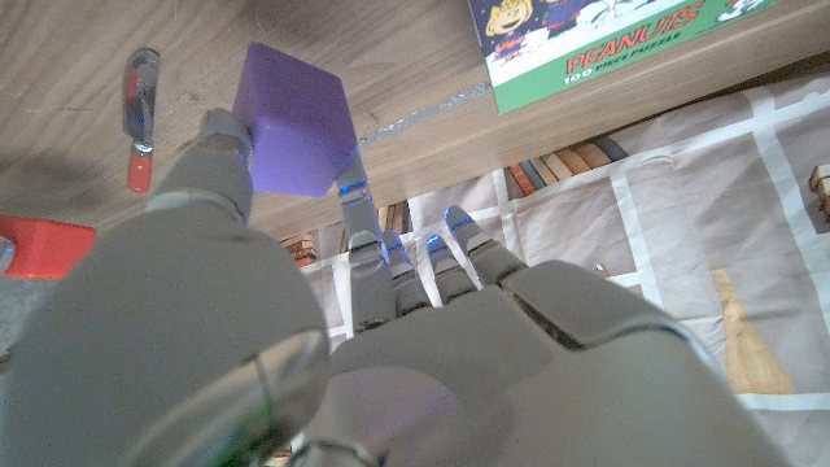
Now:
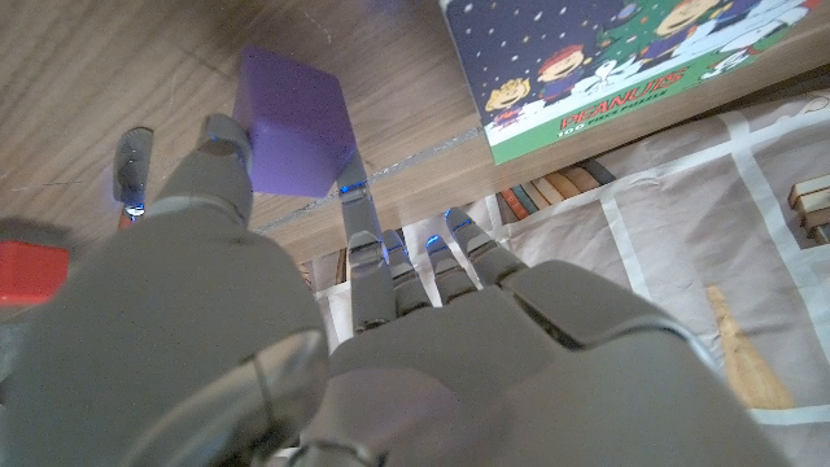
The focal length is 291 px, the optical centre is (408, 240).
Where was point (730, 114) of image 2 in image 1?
[755, 90]
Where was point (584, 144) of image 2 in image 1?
[597, 116]
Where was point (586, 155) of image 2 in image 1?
[599, 130]
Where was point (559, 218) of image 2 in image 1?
[566, 194]
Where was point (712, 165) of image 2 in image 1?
[731, 143]
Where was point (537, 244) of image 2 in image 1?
[542, 220]
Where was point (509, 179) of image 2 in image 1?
[517, 152]
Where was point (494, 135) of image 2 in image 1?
[497, 71]
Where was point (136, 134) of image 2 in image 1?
[143, 56]
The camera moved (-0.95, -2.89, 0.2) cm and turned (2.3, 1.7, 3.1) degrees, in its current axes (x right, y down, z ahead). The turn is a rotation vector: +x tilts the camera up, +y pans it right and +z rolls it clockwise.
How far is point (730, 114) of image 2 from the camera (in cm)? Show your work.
In image 1: (755, 90)
Lens distortion: small, but non-square pixels can throw off triangulation
Depth by eye ≈ 38.1 cm
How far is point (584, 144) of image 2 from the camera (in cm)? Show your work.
In image 1: (597, 116)
Lens distortion: small, but non-square pixels can throw off triangulation
Depth by eye ≈ 39.9 cm
